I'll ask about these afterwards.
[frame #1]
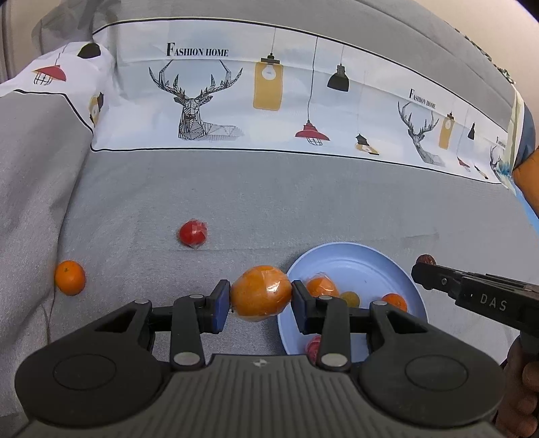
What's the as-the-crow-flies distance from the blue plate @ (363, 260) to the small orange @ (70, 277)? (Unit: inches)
Around 14.1 in
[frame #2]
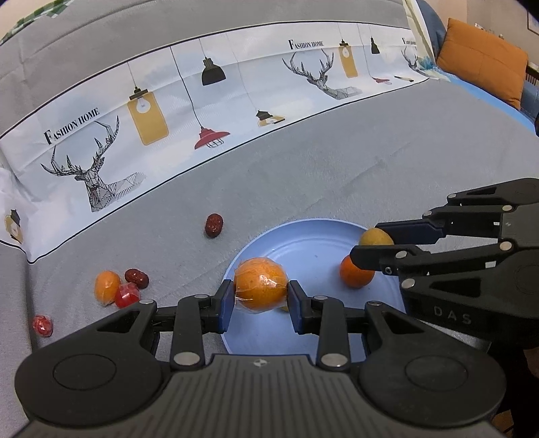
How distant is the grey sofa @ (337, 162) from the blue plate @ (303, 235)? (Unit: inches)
Around 7.0 in
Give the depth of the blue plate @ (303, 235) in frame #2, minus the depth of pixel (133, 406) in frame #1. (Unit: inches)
10.1 in
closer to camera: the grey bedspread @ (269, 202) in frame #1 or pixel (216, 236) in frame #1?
Pixel (216, 236) in frame #1
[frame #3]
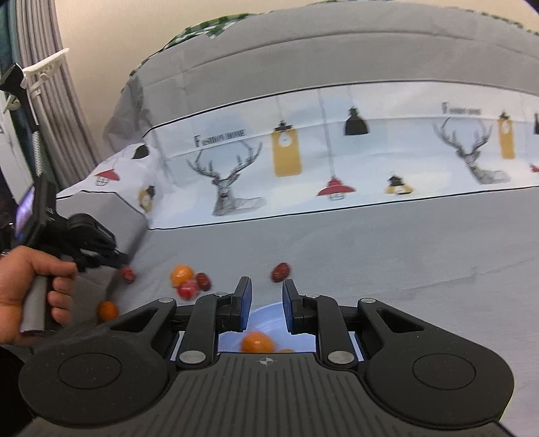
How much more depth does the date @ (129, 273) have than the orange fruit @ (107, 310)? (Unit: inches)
Around 3.2 in
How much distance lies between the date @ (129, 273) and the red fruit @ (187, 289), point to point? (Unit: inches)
Around 6.2 in
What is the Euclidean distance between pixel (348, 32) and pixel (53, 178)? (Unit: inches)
Around 41.5 in
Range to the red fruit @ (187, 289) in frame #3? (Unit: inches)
Around 14.4 in
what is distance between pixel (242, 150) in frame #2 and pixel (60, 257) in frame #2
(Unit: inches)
Around 15.1 in
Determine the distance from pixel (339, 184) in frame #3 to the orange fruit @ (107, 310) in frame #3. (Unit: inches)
Around 20.6 in
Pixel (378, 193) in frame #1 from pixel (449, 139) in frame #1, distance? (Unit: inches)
Around 21.0 in
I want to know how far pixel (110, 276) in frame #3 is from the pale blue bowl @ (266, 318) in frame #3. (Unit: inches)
Around 12.4 in
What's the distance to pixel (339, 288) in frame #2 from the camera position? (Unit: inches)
Around 10.0 in
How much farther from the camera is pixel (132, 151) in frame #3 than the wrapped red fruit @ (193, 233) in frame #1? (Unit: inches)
13.6 in
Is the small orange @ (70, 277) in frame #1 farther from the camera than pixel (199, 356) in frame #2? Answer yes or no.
Yes
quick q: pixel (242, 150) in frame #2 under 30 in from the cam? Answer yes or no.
Yes
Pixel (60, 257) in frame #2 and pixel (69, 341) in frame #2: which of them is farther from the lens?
Pixel (60, 257) in frame #2
